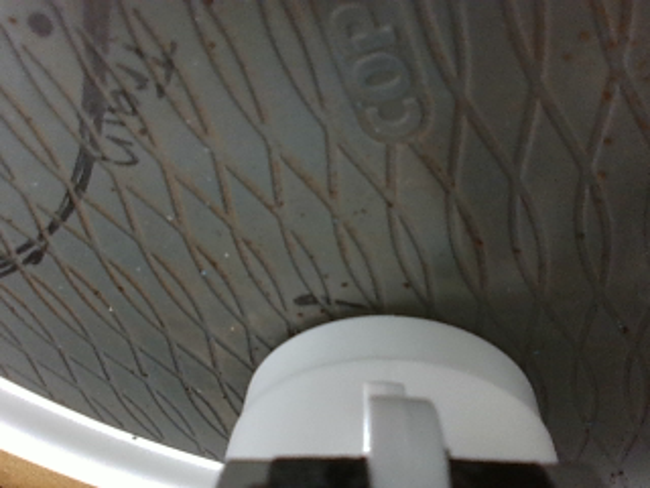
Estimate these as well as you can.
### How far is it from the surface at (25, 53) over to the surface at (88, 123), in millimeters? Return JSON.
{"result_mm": 13}

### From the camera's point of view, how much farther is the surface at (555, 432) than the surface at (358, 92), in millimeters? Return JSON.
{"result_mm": 51}

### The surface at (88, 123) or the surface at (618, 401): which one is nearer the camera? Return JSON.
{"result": "surface at (88, 123)"}

